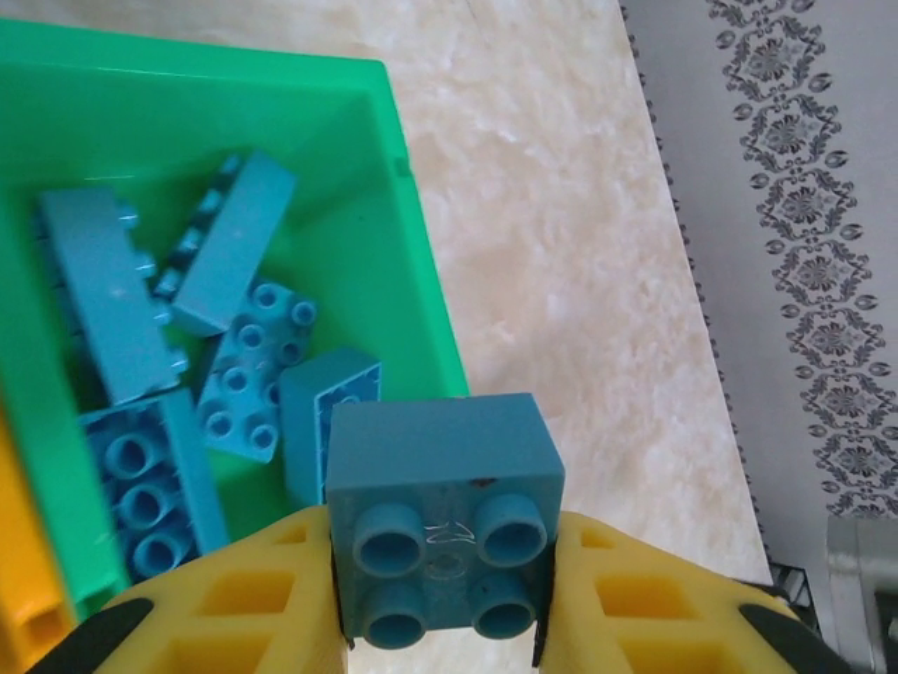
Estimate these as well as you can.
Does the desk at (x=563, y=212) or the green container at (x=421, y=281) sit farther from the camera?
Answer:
Of the pair the desk at (x=563, y=212) and the green container at (x=421, y=281), the one farther out is the desk.
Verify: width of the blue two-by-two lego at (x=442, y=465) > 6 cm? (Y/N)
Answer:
N.
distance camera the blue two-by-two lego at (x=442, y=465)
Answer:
From the viewpoint of this photo, the blue two-by-two lego at (x=442, y=465) is 3.1 in away.
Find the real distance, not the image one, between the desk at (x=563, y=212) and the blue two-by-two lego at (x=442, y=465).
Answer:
The direct distance between the desk at (x=563, y=212) and the blue two-by-two lego at (x=442, y=465) works out to 12.3 in.
